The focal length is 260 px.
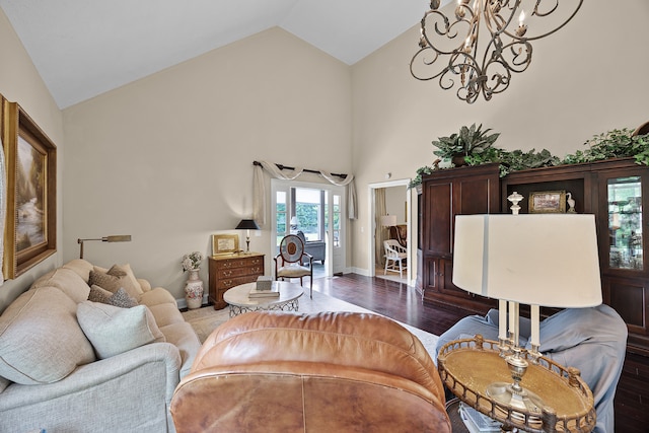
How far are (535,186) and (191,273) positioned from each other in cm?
495

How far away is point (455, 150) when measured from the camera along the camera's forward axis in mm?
3678

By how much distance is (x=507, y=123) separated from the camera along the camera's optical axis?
3920 millimetres

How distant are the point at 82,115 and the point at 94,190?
92cm

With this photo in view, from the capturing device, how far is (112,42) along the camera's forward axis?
2.21m

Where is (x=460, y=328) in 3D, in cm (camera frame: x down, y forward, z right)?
(89, 206, 109)

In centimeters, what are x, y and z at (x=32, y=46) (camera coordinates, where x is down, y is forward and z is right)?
(-120, 181, -206)

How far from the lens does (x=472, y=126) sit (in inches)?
154

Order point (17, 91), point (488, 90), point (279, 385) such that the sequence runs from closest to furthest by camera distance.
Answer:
point (279, 385) → point (17, 91) → point (488, 90)

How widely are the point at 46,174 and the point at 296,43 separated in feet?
15.6

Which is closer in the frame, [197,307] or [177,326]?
[177,326]

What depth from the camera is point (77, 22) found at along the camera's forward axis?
70.1 inches

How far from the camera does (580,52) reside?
336cm

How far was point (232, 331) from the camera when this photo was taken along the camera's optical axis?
781 millimetres

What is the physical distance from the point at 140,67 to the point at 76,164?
143cm

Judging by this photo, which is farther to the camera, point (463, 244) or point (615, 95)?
point (615, 95)

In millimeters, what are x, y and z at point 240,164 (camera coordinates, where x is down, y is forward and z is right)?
(-898, 4461, -1453)

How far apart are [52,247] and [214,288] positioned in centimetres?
189

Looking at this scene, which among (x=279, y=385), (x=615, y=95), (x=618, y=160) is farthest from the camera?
(x=615, y=95)

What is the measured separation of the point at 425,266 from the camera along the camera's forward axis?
4148 mm

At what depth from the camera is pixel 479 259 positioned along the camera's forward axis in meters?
0.95

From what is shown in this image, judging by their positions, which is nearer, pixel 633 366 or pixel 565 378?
pixel 565 378

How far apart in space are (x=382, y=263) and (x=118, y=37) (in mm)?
6863
